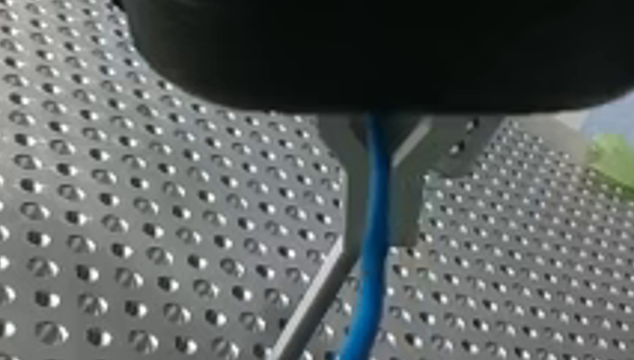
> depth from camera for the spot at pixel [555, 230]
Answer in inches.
Somewhere near 20 inches.
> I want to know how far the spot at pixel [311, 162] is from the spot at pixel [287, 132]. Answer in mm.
That's roughly 24 millimeters.
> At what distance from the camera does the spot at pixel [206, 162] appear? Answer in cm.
Estimated at 39 centimeters.
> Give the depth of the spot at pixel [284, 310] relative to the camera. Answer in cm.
Approximately 32 centimeters.
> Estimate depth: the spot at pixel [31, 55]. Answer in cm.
It's 39 centimeters away.
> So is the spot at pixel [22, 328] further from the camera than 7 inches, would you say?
yes
